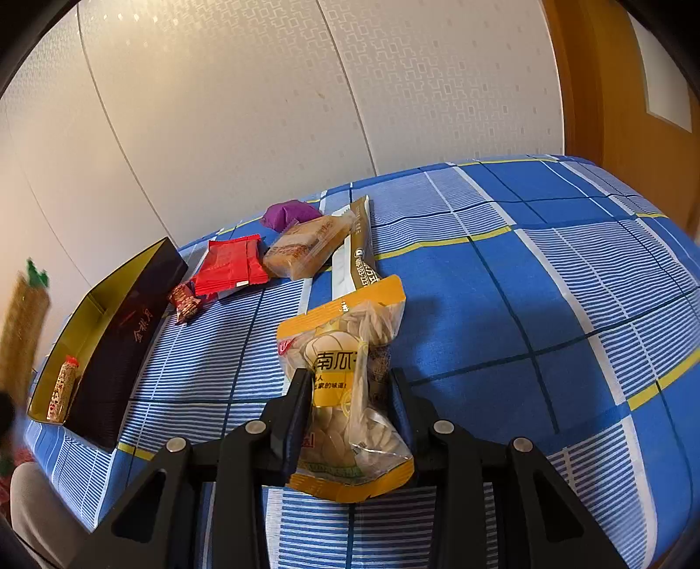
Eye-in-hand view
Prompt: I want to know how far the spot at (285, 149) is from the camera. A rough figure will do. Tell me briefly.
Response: Approximately 34 centimetres.

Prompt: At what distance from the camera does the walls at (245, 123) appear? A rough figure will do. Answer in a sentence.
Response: I'd say 31 centimetres.

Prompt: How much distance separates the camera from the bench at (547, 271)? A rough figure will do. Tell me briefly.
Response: Estimated at 14 centimetres.

